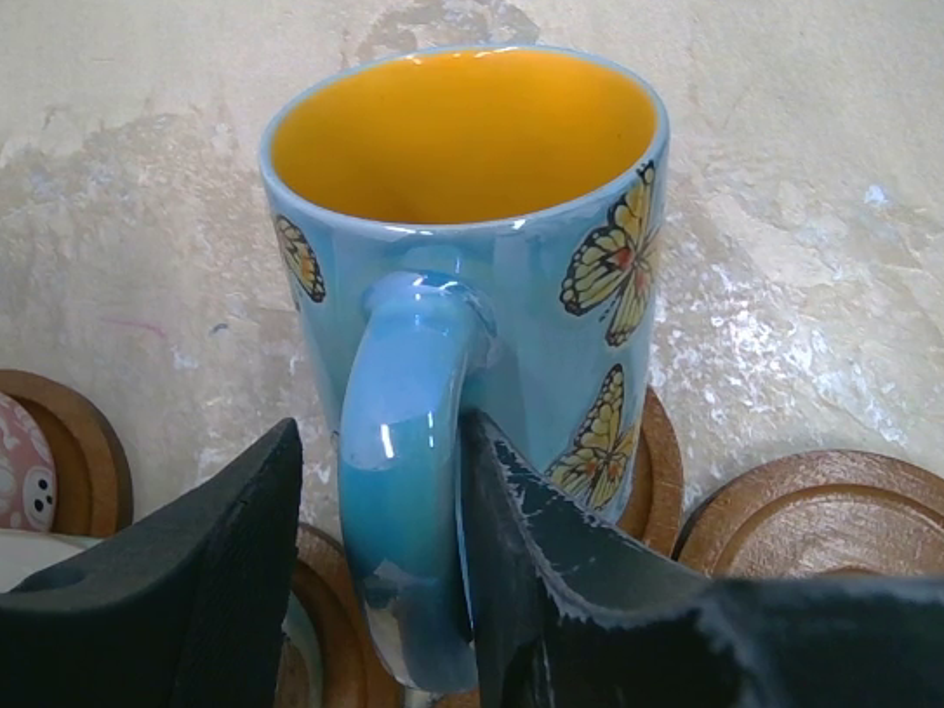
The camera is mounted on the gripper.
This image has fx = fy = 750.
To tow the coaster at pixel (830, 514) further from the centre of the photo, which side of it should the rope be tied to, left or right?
right
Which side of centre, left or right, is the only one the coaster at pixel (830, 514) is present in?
right
